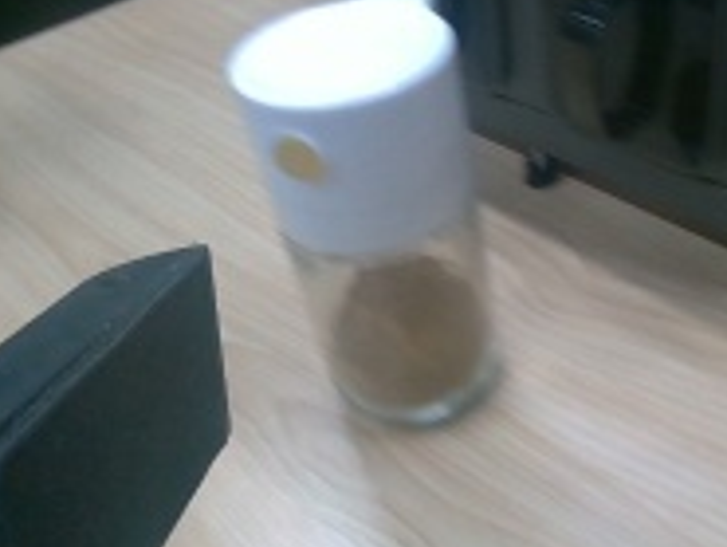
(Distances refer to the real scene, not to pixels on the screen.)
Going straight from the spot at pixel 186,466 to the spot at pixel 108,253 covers 0.332m.
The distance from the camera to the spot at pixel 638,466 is 0.268m.
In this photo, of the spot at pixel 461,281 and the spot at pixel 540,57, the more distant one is the spot at pixel 540,57.
